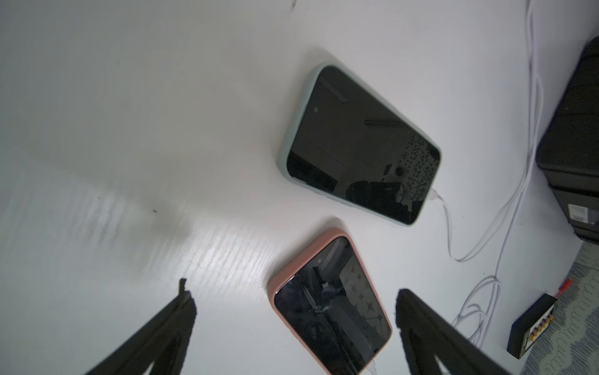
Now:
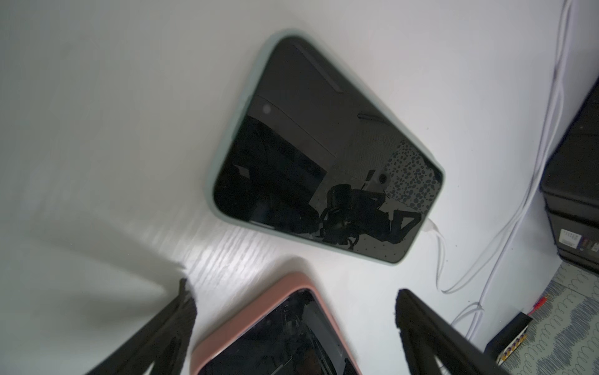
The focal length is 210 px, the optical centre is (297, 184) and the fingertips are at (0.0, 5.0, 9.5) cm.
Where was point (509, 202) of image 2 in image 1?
[509, 179]
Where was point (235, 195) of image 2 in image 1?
[297, 164]
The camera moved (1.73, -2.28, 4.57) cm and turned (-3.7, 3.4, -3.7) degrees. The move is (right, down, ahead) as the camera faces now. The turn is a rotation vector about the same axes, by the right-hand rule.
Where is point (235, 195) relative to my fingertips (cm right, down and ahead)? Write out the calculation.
In image 1: (297, 164)
Lens distortion: small
Corrected for the turn = (297, 164) rotated by (3.7, -3.4, 3.7) degrees = (286, 150)
Parallax in x = 286 − 235 = 51 px
Pixels from centre = 286 − 297 = -11 px
Depth = (focal length × move right − pixels from centre × move ahead) / parallax = (210 × 1.73 − (-11) × 4.57) / 51 = (363.3 − (-50.27)) / 51 = 413.57 / 51 = 8.1 cm
Right of the camera = (x − centre x) × depth / focal length = (235 − 297) × 8.1 / 210 = -2.4 cm
Down from the camera = (y − centre y) × depth / focal length = (195 − 184) × 8.1 / 210 = 0.4 cm
Offset = (right, down, depth) − fingertips = (-2.4, 0.4, 8.1) − (0.0, 5.0, 9.5) = (-2.4, -4.6, -1.4) cm
Would the fingertips close on that exact spot? no
